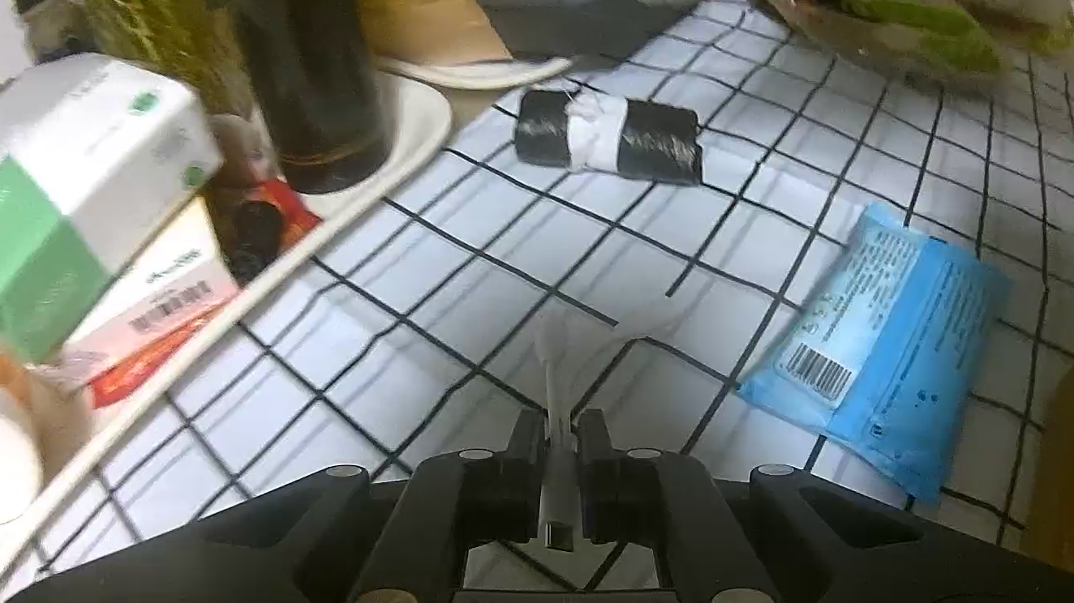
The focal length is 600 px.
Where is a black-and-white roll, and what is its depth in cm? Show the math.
Location: (601, 133)
Endpoints: (518, 122), (700, 148)
Span in the image = √((700 − 518)² + (148 − 122)²) = 184 px
True span ≈ 8.6 cm
Depth = focal length × true span ÷ span in the image = 600 × 8.6 ÷ 184 = 28.0 cm
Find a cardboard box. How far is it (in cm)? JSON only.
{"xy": [79, 194], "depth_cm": 17.5}
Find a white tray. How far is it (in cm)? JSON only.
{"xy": [421, 111], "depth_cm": 31.9}
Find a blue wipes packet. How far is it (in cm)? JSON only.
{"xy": [876, 363], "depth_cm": 19.7}
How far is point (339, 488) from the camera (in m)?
0.085
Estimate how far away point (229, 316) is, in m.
0.225
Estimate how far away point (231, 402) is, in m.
0.209
